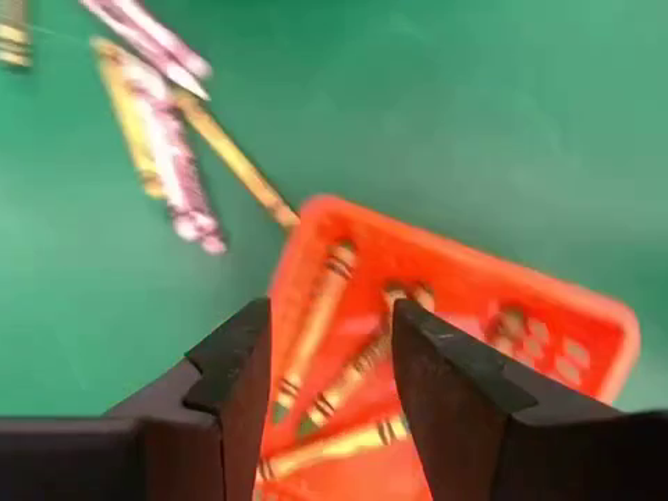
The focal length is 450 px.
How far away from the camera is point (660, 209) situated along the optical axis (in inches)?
7.85

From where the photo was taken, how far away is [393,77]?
7.97 inches

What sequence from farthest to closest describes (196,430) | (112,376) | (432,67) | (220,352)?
(112,376), (432,67), (220,352), (196,430)

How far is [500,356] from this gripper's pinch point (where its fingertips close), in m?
0.040

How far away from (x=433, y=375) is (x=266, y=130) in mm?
155

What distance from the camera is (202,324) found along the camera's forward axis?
217mm

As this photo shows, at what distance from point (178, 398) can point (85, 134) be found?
0.656ft

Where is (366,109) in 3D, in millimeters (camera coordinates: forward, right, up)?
(204, 14, 63)

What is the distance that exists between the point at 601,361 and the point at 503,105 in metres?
0.110

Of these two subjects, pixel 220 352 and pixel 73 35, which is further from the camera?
pixel 73 35

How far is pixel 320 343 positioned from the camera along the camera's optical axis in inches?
8.19

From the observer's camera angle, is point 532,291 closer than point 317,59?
Yes

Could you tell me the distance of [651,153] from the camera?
198mm

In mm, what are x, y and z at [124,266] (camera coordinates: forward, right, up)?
(218, -104, -8)

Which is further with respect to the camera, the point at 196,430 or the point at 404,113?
the point at 404,113

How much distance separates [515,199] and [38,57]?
23.8 centimetres

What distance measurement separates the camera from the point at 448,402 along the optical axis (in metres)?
0.079

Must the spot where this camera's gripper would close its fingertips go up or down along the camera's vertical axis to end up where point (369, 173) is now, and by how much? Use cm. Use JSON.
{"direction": "up", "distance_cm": 5.3}

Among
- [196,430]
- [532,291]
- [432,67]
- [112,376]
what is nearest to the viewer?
[196,430]

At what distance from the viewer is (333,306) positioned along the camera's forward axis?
0.203 metres

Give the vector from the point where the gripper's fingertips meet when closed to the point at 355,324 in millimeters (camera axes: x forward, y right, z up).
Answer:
(97, 8, -16)

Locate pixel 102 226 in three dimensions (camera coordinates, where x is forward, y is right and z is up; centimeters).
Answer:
(21.7, -11.5, 1.2)

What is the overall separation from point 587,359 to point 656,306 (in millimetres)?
65

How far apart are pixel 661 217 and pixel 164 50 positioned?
0.748 ft

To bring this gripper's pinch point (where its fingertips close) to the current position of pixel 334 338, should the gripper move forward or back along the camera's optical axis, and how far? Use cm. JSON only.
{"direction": "forward", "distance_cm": 9.8}

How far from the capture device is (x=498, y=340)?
0.661ft

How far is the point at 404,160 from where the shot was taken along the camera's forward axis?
8.07 inches
